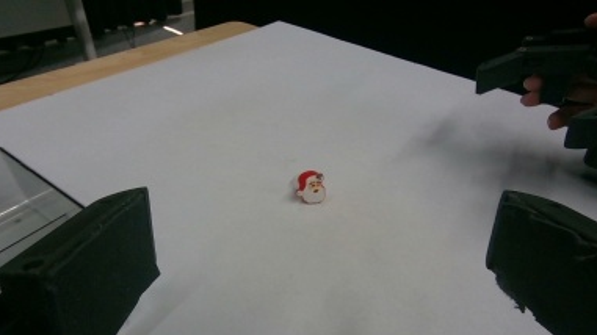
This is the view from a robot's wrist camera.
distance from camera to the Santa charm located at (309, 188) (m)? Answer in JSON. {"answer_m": 0.256}
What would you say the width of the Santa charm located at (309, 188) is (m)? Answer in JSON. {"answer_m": 0.022}
